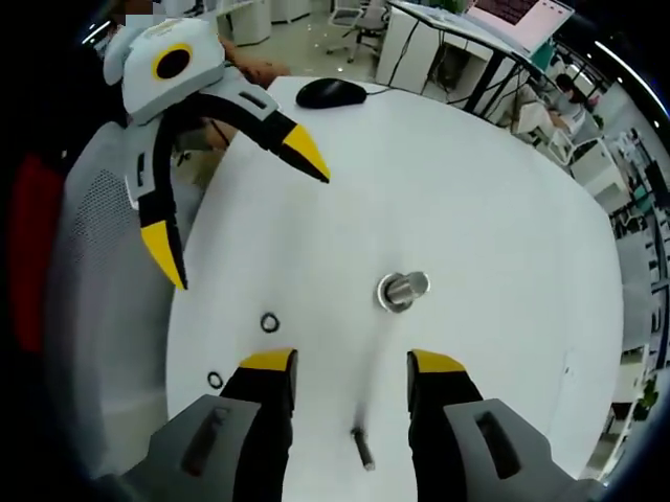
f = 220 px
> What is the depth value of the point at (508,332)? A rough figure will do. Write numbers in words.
Twenty-one centimetres.
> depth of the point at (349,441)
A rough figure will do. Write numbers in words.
Sixteen centimetres.
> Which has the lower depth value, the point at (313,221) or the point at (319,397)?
The point at (319,397).
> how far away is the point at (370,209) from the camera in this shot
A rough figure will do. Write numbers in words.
Twenty-four centimetres.
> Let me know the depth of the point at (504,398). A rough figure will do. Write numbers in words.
Eighteen centimetres.
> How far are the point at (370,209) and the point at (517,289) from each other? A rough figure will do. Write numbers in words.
Twenty-three centimetres.
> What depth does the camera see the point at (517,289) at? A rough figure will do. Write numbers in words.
Twenty-three centimetres.
